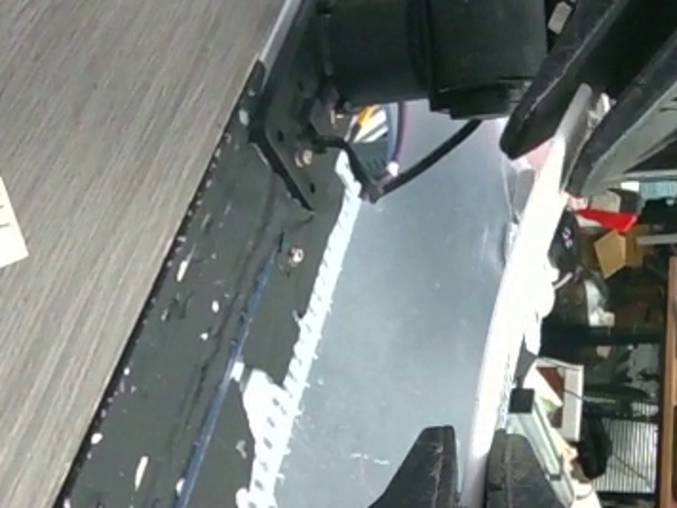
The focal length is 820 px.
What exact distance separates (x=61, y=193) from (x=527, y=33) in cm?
24.5

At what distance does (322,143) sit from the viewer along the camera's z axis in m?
0.493

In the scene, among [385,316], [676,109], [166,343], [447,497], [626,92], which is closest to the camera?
[447,497]

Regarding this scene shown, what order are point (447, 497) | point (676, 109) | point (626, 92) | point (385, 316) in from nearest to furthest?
point (447, 497), point (626, 92), point (676, 109), point (385, 316)

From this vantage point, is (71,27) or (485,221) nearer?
(71,27)

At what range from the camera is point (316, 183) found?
1.621ft

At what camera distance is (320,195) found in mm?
496

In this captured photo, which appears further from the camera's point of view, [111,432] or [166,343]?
[166,343]

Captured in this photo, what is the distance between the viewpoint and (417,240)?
64.1cm

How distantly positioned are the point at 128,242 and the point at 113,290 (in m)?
0.022

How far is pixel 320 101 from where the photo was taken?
1.629 feet

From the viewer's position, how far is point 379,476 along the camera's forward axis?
0.555 metres

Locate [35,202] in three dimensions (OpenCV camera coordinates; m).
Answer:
(-0.107, -0.017, 0.321)

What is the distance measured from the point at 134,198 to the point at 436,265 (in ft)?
1.162

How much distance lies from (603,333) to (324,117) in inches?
118.74

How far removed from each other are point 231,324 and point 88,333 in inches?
3.71

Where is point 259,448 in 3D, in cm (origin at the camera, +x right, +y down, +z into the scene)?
(-3.9, 10.0, 42.9)

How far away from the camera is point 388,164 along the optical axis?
0.586 meters

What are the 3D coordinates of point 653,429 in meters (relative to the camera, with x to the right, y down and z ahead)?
(1.216, 0.672, 2.988)

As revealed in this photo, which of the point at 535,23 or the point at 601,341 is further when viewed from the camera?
the point at 601,341

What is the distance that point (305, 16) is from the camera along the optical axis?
49.3 centimetres

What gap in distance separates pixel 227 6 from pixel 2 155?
6.61 inches

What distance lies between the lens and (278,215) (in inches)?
18.17
